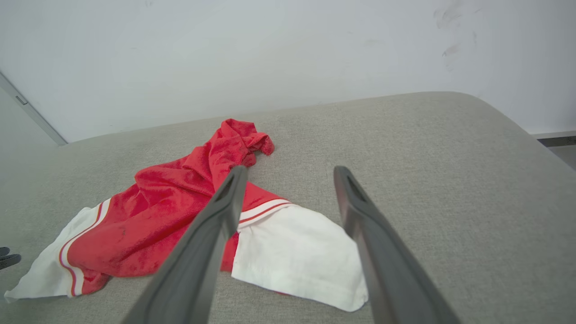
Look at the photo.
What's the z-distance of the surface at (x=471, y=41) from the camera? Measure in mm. about 526 mm
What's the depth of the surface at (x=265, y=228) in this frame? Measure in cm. about 22.9 cm
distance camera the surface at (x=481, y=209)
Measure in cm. about 23.1 cm
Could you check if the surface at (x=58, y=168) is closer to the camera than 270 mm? no
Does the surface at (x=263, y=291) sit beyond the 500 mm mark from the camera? no
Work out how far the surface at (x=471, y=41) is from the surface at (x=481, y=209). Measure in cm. about 52.2 cm
